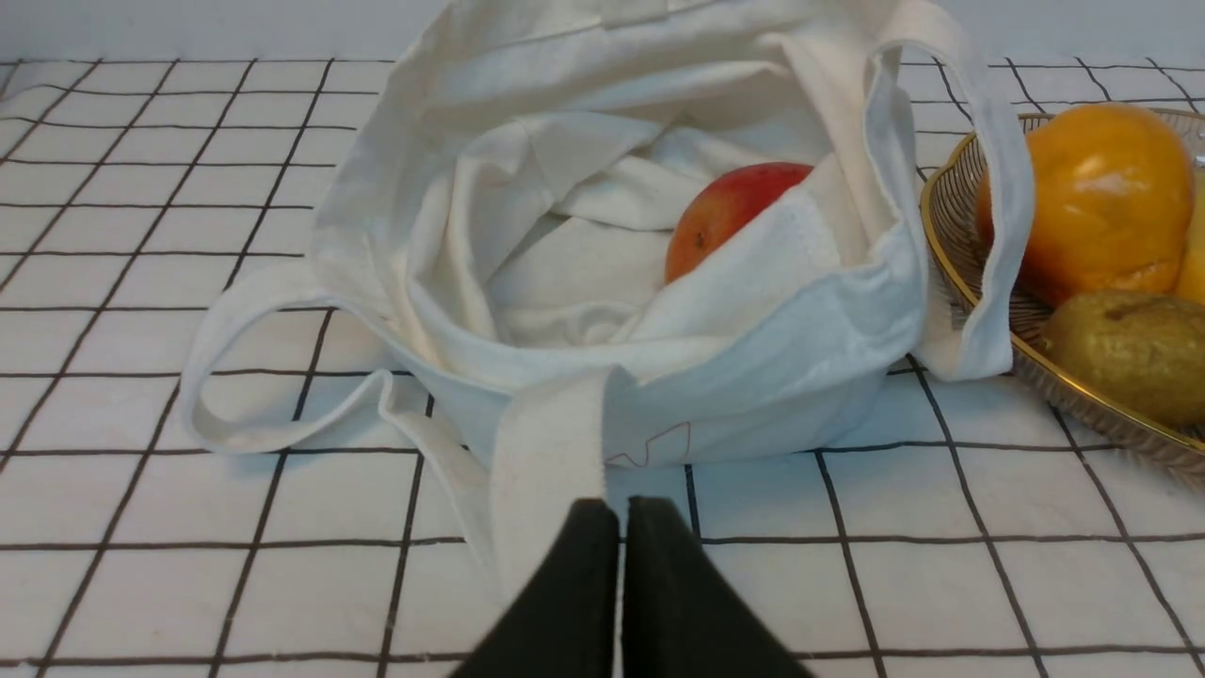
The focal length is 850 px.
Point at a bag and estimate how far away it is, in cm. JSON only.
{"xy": [570, 109], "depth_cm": 35.0}
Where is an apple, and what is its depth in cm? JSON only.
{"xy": [734, 199], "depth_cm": 29.8}
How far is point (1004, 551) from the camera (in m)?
0.275
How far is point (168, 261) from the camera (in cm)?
36.8
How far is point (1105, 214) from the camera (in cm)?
31.8
